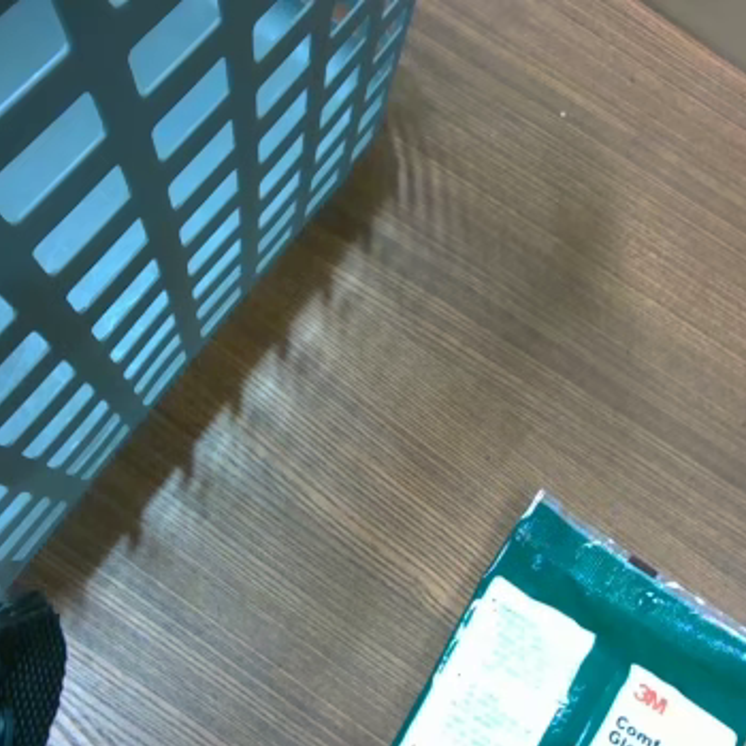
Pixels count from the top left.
(1) What's the distance from the claw tips to the grey basket at (41, 169) (centimetres)?
Solution: approx. 10.7 centimeters
